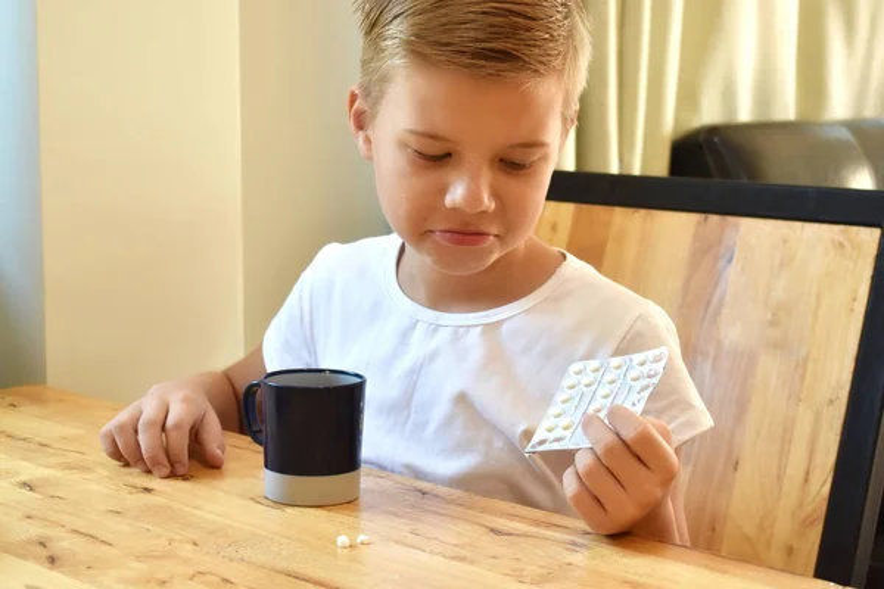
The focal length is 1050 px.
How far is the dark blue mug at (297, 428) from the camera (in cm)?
81.8
